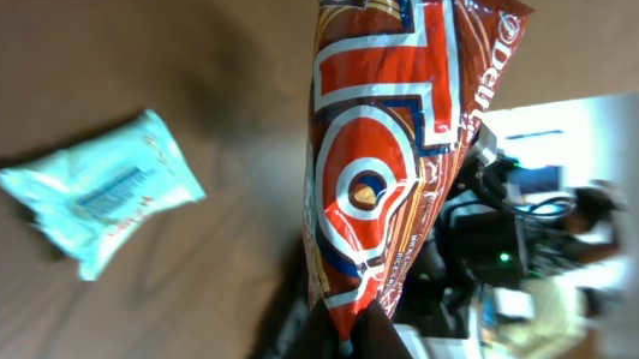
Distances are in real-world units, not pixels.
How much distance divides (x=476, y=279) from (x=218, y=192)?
281 mm

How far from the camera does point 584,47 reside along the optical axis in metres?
0.69

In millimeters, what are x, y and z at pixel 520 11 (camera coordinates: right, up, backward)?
(45, 38, -85)

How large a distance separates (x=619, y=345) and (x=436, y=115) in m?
4.53

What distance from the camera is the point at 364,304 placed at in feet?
0.25

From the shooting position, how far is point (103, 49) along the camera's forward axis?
0.32 meters

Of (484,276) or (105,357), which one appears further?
(484,276)

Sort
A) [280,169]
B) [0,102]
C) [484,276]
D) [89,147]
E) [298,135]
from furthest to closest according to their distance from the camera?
[298,135]
[280,169]
[484,276]
[89,147]
[0,102]

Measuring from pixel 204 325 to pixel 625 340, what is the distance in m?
4.33

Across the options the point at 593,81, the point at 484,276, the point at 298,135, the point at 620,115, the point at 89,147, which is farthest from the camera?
the point at 620,115

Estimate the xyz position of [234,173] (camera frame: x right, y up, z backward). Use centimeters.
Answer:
(-9.4, 0.7, -44.4)

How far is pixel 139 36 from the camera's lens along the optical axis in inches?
13.75

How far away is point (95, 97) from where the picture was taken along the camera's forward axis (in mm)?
307

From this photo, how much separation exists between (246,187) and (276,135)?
0.325 ft

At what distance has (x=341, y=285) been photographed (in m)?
0.07

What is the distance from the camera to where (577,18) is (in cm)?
66.9

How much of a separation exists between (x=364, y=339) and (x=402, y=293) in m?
0.37

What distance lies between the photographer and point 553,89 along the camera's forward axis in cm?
76.0

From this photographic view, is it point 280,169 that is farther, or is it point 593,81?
point 593,81

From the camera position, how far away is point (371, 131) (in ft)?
0.25

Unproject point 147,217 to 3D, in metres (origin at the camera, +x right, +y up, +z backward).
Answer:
(-0.145, -0.033, -0.337)

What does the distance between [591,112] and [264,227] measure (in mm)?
2965

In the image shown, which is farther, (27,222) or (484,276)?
(484,276)
